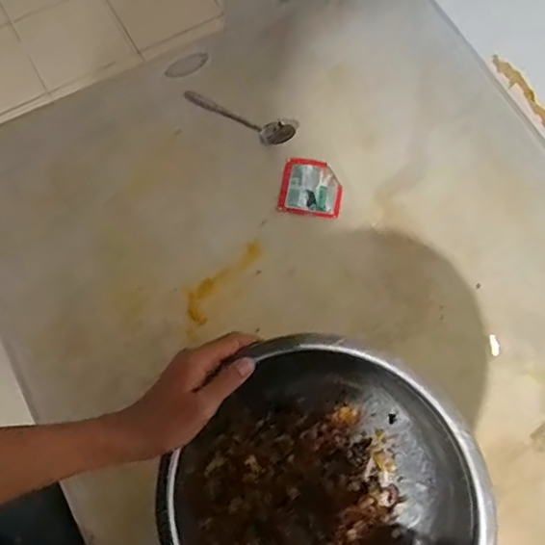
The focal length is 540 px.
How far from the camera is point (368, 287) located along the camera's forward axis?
2.256ft

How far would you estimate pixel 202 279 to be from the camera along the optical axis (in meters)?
0.68

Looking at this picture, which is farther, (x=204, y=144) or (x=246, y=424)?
(x=204, y=144)

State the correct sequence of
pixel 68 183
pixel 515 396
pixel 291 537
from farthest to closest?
pixel 68 183 > pixel 515 396 > pixel 291 537

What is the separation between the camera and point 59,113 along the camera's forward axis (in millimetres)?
734

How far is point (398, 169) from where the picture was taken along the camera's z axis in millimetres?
737

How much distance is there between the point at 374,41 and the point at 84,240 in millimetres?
492

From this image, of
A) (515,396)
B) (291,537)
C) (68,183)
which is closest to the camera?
(291,537)

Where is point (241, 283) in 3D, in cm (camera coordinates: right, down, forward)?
(-4.0, 1.4, 68.5)

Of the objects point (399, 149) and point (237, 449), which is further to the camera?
point (399, 149)

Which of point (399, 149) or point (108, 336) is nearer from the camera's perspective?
point (108, 336)

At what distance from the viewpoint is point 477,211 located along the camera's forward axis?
2.341 feet

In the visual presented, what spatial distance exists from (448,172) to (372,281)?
19.0 centimetres

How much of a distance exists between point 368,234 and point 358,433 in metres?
0.27

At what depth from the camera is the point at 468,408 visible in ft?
2.07

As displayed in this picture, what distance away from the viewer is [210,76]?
76.8 cm

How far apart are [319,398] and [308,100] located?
420 millimetres

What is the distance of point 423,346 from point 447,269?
10.7 centimetres

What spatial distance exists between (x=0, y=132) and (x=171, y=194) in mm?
253

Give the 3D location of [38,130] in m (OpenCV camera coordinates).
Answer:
(-0.315, -0.191, 0.724)

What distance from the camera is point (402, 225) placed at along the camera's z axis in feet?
2.34

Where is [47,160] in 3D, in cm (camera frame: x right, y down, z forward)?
(-29.8, -14.9, 71.5)

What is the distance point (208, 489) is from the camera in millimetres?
523
